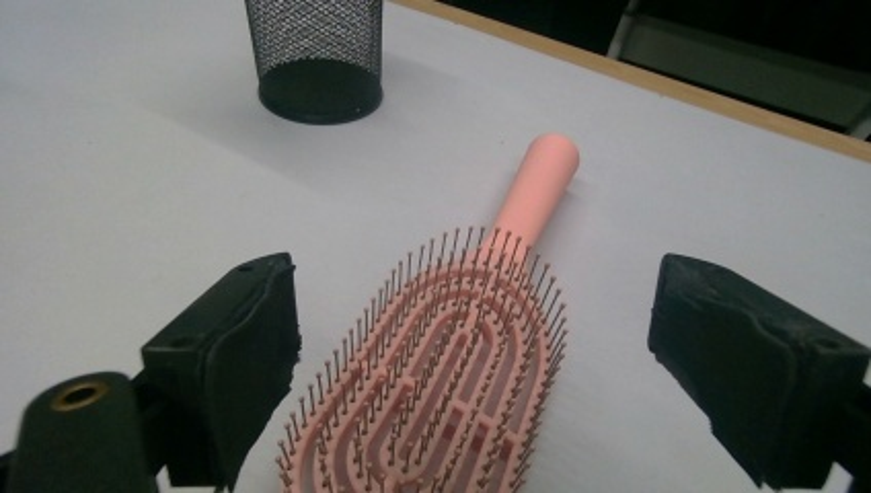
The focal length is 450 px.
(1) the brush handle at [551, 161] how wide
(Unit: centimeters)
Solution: ~2.4 cm
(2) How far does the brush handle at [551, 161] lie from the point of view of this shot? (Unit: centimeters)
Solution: ~23.2 cm
